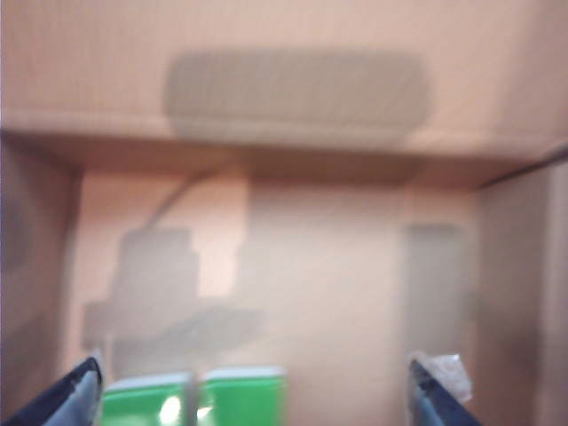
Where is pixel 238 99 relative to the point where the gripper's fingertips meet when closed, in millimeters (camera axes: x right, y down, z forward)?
(-8, -74, 33)

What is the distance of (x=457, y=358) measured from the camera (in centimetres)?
19.0

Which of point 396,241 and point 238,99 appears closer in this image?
point 238,99

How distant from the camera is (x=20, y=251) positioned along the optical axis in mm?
147

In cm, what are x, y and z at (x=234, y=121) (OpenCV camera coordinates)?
(-1.8, -3.0, 12.8)

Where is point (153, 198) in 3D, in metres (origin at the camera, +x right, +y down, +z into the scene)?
(-0.062, -0.007, 0.181)

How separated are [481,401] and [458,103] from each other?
0.136 metres

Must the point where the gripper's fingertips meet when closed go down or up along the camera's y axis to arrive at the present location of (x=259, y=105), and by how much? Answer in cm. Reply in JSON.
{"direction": "up", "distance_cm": 7.3}

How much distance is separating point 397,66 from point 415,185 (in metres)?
0.076

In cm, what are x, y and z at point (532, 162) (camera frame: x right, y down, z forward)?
(8.6, -1.8, 14.5)

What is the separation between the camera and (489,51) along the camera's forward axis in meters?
0.127

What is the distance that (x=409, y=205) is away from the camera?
0.633 ft

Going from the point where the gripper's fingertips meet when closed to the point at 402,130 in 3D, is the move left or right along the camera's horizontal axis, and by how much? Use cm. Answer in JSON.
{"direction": "right", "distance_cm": 4.6}

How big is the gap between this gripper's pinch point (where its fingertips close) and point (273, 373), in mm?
92

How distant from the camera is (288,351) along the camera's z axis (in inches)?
7.20

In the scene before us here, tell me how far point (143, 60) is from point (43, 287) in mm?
102

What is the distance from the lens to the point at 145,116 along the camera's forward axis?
126mm

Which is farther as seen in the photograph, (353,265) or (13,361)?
(353,265)

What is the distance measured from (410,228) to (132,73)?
13.6cm

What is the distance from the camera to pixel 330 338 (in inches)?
7.31

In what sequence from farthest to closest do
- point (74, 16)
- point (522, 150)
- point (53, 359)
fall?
point (53, 359), point (522, 150), point (74, 16)

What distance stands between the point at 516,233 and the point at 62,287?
19.1 centimetres

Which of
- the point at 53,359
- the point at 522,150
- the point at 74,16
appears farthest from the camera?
the point at 53,359

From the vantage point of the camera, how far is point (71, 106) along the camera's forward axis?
12.3cm

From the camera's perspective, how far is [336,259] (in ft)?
0.617

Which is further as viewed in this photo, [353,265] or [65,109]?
[353,265]

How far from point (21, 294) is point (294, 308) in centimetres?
10.7
